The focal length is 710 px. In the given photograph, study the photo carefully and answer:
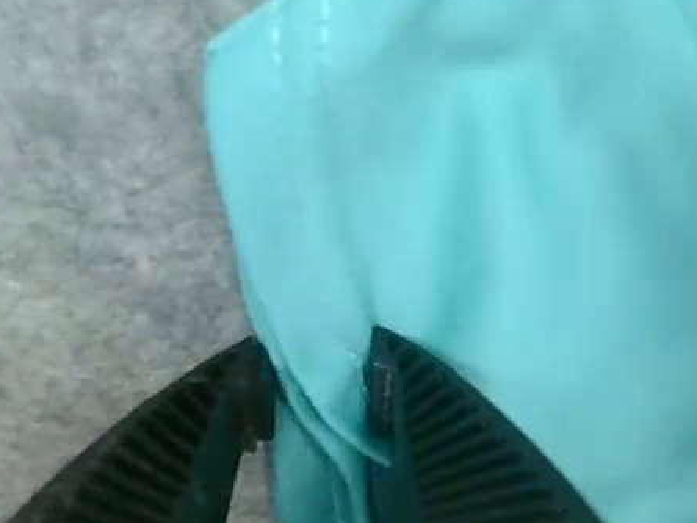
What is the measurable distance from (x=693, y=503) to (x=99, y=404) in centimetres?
10.5

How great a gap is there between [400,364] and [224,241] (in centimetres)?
3.3

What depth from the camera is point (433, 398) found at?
104 millimetres

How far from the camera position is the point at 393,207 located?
0.362ft

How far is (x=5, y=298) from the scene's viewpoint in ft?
0.36

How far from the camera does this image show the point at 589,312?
119 mm

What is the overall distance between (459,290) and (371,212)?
0.02 metres

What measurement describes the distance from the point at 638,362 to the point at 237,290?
67mm

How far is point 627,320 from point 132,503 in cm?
8.2

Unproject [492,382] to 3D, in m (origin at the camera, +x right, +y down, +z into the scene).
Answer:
(0.024, 0.020, 0.122)

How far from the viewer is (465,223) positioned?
11.3cm

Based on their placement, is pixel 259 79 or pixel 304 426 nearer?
pixel 259 79

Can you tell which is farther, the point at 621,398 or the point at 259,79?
the point at 621,398

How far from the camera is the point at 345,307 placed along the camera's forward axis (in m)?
0.11

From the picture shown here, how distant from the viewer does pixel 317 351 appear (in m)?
0.12

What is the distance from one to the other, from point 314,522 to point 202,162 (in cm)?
7.0

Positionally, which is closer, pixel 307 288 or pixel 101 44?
pixel 101 44

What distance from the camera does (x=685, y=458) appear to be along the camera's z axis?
0.13 m

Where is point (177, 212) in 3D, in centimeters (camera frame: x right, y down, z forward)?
(-2.5, -0.7, 10.3)

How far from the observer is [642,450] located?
0.13m

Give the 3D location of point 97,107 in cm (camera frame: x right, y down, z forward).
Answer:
(-3.4, -2.1, 9.5)
